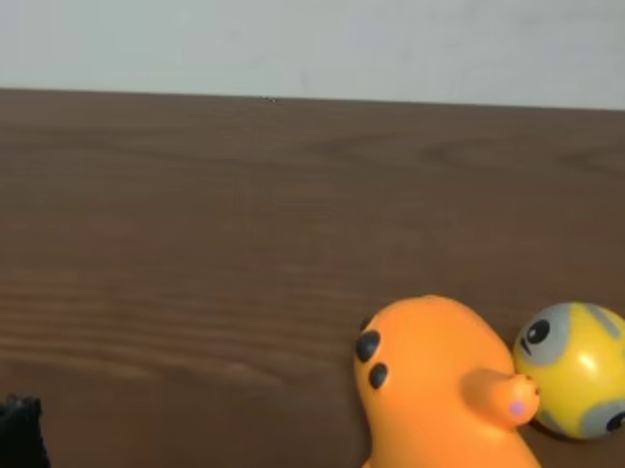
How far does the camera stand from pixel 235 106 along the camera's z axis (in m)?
0.590

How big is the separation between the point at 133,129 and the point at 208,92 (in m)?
0.092

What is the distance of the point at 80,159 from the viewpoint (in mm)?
510

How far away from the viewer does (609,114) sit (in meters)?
0.582

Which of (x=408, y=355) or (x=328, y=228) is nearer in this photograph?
(x=408, y=355)

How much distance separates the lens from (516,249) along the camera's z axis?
1.357ft

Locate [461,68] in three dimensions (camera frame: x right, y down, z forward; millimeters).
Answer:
(134, -149, 582)

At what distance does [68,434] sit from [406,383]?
0.155 m

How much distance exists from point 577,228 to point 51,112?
44.0 cm

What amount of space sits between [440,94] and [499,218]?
0.196 meters

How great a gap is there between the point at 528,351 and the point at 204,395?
151 mm

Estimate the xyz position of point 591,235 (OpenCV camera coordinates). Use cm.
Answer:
(18.4, 0.1, 42.6)

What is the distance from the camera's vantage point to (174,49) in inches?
23.39

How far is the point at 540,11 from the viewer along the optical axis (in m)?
0.547

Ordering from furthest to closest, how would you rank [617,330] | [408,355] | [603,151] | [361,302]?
1. [603,151]
2. [361,302]
3. [617,330]
4. [408,355]

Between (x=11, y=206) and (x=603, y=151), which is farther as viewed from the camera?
(x=603, y=151)

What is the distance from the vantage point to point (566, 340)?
0.919 ft

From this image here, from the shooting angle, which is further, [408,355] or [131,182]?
[131,182]

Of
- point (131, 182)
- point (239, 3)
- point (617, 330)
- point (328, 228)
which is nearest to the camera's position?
point (617, 330)

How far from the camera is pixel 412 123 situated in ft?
1.848

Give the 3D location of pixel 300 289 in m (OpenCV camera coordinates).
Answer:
(-0.006, 0.032, 0.382)

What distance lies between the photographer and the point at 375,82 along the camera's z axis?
1.957 feet

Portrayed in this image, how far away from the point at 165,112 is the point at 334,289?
0.920ft
